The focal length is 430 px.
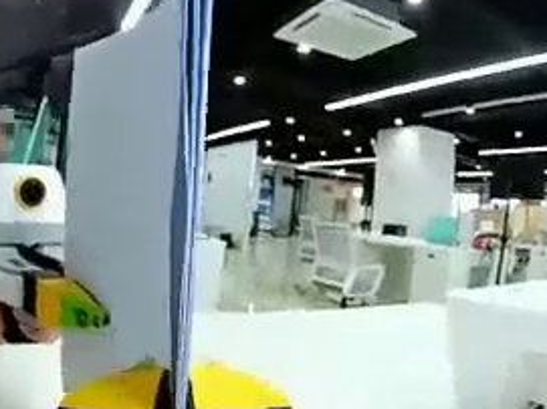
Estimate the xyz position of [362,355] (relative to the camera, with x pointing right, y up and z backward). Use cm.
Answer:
(14.8, -23.7, -63.6)

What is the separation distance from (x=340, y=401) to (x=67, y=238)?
371 mm

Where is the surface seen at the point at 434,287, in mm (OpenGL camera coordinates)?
(1431, -719, -3487)

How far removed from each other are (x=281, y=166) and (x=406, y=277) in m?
2.369

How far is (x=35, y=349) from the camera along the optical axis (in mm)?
446

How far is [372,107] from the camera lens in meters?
5.563

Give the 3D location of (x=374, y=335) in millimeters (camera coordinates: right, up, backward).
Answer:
(197, -244, -762)

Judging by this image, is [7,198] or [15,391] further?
[15,391]

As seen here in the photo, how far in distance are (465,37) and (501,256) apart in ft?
7.097

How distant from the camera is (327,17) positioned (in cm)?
318.4

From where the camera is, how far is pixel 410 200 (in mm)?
5908

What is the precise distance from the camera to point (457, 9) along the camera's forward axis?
335.9 centimetres

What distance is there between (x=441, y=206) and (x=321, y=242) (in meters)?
3.117

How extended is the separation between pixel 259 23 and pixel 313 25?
954 millimetres

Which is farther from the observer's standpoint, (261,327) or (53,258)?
(261,327)

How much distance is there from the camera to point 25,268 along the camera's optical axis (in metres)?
0.234

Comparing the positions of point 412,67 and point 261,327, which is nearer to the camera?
point 261,327

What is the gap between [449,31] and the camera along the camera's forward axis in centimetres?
378.3

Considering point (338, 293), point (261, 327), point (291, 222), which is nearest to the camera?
point (261, 327)

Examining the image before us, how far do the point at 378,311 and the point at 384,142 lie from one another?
5243 mm

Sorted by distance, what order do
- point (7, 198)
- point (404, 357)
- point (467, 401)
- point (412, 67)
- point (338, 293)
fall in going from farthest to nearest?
point (412, 67) > point (338, 293) > point (404, 357) > point (467, 401) > point (7, 198)

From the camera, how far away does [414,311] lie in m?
0.994

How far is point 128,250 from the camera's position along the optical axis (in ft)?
0.637
